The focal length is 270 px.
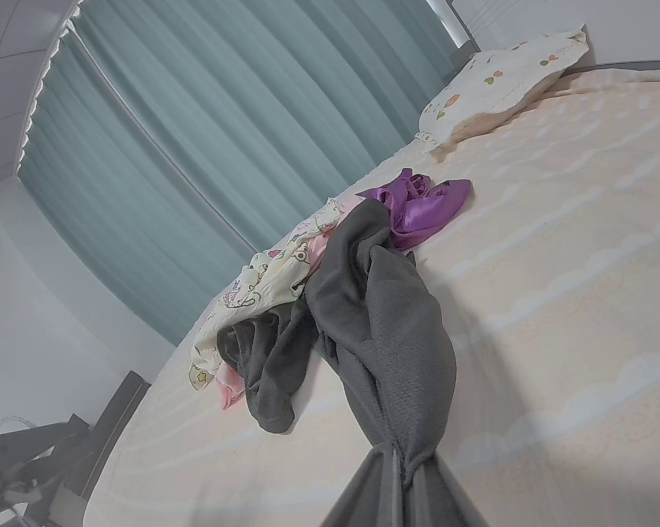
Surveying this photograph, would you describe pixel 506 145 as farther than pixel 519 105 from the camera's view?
No

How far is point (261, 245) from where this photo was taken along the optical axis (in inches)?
75.76

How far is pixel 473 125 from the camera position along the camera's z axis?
1.639 feet

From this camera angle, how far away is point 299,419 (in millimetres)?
224

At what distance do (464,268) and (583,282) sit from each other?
0.10 metres

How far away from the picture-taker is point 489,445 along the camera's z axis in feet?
0.32

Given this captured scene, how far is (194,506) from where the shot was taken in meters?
0.24

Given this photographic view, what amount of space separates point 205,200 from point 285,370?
1.84m

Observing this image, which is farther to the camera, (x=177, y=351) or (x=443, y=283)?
(x=177, y=351)

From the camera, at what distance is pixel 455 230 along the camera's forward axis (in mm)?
279

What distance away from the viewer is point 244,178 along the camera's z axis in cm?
171.9

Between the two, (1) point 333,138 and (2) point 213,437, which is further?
(1) point 333,138

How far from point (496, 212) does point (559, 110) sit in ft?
1.10

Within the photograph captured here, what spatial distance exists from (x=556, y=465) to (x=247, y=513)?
0.766 feet

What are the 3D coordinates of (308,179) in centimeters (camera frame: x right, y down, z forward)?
(-13.7, -49.7, 165.5)

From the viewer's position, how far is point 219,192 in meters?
1.79

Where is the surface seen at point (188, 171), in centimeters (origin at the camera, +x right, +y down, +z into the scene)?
(-93.1, -60.4, 174.8)

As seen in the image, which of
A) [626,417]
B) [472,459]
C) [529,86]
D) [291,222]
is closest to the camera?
[626,417]

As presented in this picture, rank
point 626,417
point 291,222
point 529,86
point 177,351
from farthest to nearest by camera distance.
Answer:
point 291,222 > point 177,351 > point 529,86 > point 626,417

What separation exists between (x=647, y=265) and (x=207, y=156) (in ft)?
6.48

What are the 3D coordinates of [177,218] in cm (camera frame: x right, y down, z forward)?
(-110.8, -33.6, 194.4)

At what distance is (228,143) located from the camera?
1.62m

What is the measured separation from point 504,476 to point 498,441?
17 mm
